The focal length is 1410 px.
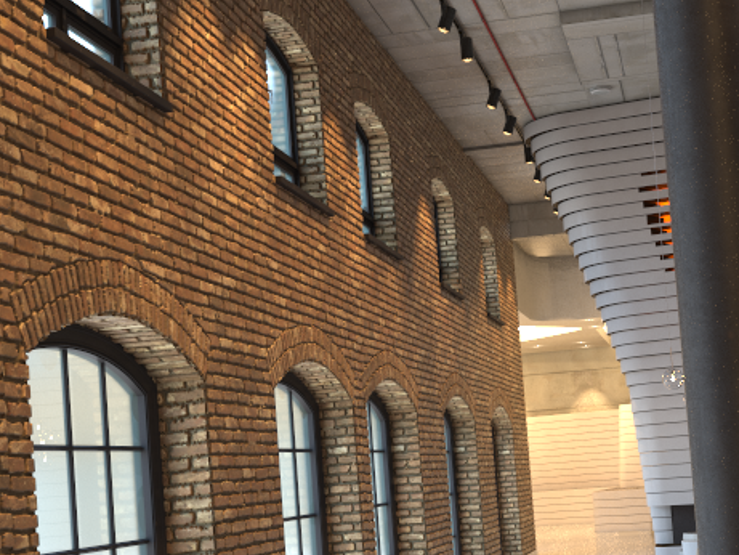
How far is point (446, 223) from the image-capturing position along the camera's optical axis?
62.7 ft

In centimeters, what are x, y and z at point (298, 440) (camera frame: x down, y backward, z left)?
(140, -1211, 60)

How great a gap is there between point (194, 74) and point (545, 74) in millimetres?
8228

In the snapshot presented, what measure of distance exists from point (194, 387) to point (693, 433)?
4.27m

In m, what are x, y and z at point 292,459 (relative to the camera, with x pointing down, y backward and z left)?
(1.53, -11.86, 0.65)

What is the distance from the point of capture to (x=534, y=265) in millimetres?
30976

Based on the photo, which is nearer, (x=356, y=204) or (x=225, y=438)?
(x=225, y=438)

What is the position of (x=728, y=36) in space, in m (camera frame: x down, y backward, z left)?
(-0.91, -5.41, -1.37)

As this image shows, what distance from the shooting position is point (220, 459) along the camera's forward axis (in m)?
9.01

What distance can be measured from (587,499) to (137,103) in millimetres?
29039

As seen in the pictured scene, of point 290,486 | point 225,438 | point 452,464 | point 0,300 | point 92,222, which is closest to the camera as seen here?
point 0,300

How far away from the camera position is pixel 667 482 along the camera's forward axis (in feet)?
59.5

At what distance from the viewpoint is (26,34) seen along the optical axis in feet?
23.0

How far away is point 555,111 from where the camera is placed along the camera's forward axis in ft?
61.2

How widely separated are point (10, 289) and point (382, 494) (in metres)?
8.83

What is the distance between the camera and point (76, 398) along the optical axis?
26.0 feet

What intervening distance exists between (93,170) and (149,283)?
873 mm

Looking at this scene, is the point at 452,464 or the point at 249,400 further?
the point at 452,464

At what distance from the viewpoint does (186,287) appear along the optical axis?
28.9 feet

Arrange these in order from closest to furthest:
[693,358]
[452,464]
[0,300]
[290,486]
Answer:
[693,358]
[0,300]
[290,486]
[452,464]

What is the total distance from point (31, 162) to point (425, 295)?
9835 millimetres

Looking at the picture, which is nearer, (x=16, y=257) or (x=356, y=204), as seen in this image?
(x=16, y=257)

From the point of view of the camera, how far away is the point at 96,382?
324 inches
